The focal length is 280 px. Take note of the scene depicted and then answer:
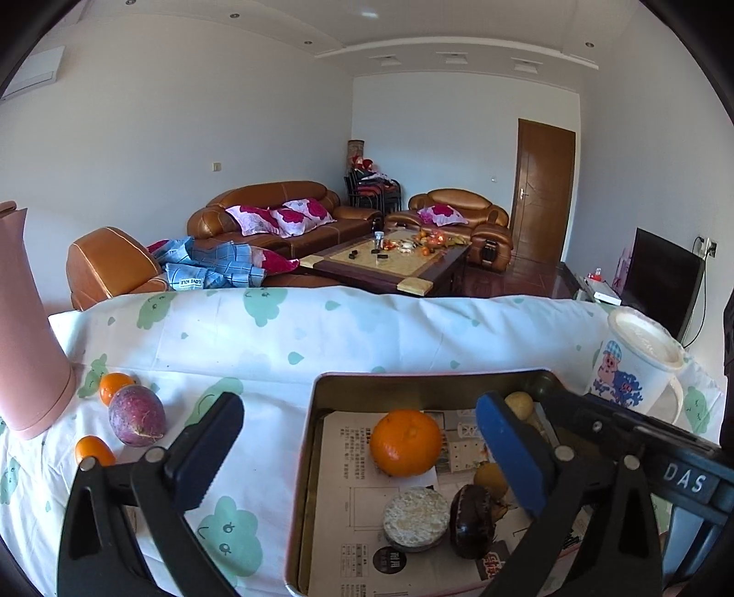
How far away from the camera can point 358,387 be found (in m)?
0.201

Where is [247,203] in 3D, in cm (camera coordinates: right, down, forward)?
(-107.5, -106.6, 239.9)

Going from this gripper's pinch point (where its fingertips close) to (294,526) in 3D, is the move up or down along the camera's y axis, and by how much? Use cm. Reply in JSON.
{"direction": "down", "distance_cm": 6.2}

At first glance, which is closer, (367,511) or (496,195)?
(367,511)

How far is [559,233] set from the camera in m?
3.232

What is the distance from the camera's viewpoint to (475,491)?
118 millimetres

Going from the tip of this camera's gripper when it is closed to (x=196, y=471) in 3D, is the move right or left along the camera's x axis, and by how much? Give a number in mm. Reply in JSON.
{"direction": "left", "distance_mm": 48}

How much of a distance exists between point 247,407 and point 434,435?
149 millimetres

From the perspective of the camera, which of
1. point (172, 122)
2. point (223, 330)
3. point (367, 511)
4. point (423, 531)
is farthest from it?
point (172, 122)

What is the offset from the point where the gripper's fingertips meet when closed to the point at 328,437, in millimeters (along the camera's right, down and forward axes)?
(-23, 57, 64)

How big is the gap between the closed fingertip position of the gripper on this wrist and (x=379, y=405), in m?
0.093

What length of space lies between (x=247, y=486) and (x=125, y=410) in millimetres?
108

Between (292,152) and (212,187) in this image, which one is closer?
(212,187)

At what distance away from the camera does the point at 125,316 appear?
0.795 feet

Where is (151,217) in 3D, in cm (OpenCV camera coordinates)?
(-178.0, -82.5, 181.5)

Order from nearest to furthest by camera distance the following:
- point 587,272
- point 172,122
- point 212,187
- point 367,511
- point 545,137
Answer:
point 367,511, point 172,122, point 212,187, point 587,272, point 545,137

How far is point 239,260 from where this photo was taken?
1.317m

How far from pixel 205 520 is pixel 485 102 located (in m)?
4.642

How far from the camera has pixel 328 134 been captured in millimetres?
3495

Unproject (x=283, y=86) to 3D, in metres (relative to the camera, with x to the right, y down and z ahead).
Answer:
(-0.920, -2.780, 2.503)

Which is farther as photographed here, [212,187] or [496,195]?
[496,195]

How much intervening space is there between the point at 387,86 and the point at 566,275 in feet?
12.775

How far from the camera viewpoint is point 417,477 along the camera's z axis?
6.55 inches

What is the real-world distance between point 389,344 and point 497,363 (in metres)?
0.106

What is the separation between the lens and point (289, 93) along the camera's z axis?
8.610ft

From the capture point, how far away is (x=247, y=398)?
218 millimetres

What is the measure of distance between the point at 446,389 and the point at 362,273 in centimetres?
123.3
